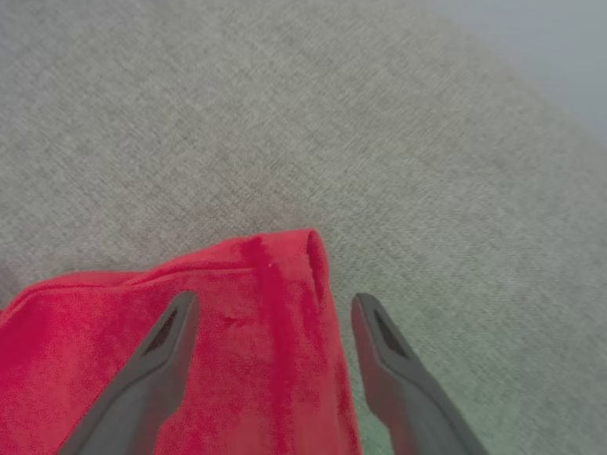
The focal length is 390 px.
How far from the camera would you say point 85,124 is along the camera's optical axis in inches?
5.47

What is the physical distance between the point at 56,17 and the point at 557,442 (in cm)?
25.1

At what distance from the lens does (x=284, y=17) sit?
17.4 cm

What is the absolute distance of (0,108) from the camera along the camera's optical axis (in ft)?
0.44

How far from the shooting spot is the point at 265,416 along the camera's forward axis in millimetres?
123

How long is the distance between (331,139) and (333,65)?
0.04 meters

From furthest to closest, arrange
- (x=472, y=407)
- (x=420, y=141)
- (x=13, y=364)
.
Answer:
(x=420, y=141) → (x=472, y=407) → (x=13, y=364)

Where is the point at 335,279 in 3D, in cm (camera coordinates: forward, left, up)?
(13.9, -1.1, -1.9)

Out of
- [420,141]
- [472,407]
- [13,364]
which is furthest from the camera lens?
[420,141]

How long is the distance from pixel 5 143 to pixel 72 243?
0.155ft

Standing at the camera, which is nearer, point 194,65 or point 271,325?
point 271,325

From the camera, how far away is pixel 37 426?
0.352ft

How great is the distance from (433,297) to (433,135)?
69 millimetres

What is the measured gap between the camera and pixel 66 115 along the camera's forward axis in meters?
0.14

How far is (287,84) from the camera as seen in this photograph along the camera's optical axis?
0.16 m

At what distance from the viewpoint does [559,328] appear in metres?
0.15

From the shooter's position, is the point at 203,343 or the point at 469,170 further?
the point at 469,170

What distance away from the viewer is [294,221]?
142 mm

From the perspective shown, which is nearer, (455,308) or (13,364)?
(13,364)

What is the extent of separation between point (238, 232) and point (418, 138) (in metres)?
0.09

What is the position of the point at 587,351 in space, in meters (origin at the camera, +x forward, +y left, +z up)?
(0.153, -0.107, -0.047)

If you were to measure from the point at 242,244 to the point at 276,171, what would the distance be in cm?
3.4

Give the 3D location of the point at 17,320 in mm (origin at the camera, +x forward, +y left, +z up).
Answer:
(111, 88, -29)
